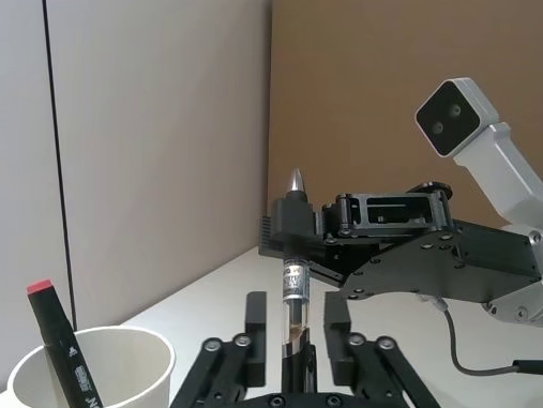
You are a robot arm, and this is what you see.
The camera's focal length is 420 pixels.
Roughly how far is pixel [222, 145] from the slim silver-tipped pen at pixel [292, 293] in the actual scene (centimeters)? Answer in JSON.
=> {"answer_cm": 54.6}
Roughly how far is pixel [20, 373] from pixel [462, 402] in the actual scene (centimeters)? Answer in JSON.
=> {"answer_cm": 37.8}
Roughly how far is pixel [223, 174] from pixel [99, 300] in the actual scene (centimeters)? Answer in JSON.
=> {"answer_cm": 30.2}
Roughly how far is pixel [512, 347] from pixel [349, 402] in the actual scene (centimeters)? Answer in JSON.
=> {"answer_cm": 48.4}
is the slim silver-tipped pen at pixel [292, 293] more distant from the lens than pixel [349, 402]
Answer in JSON.
=> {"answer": true}
